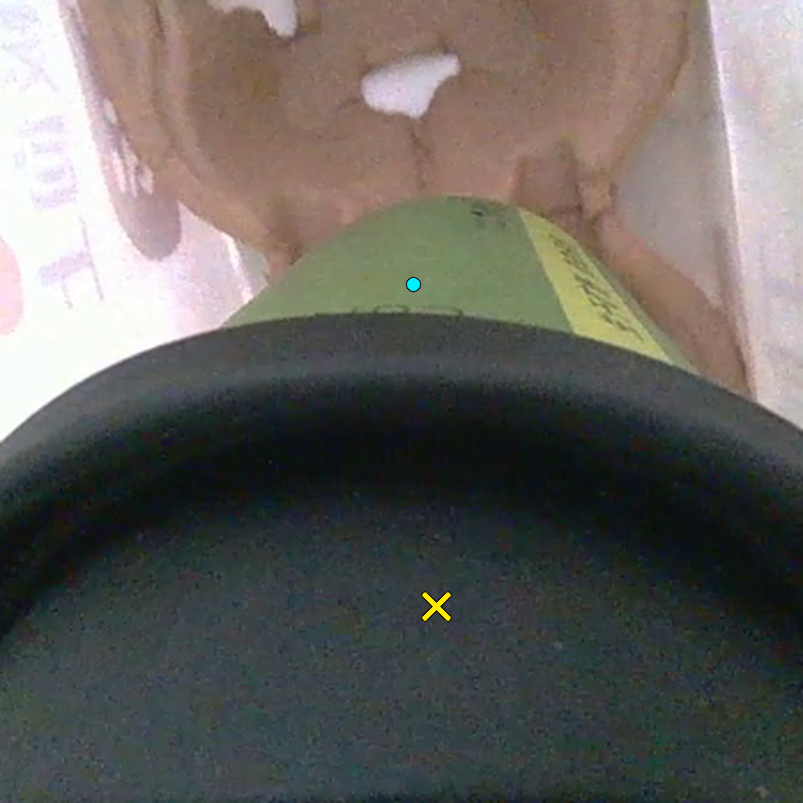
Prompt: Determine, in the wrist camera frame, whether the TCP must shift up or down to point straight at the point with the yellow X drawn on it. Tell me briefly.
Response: Up from the camera's view.

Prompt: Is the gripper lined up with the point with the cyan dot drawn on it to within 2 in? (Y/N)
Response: Y

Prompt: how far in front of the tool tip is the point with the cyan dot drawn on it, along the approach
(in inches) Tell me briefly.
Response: Estimated 1.1 in.

